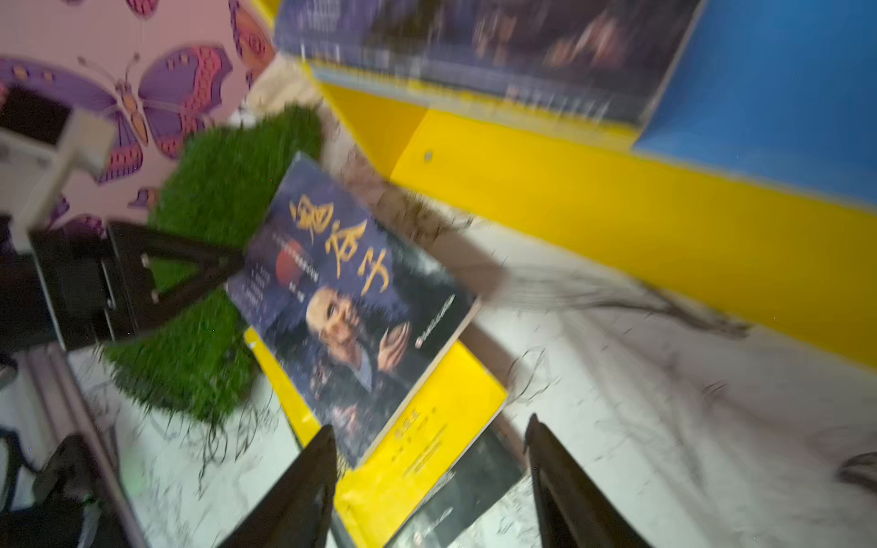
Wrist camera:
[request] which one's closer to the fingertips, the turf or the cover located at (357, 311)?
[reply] The cover
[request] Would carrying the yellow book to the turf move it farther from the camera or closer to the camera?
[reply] Farther
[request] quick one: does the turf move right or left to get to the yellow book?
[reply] Right
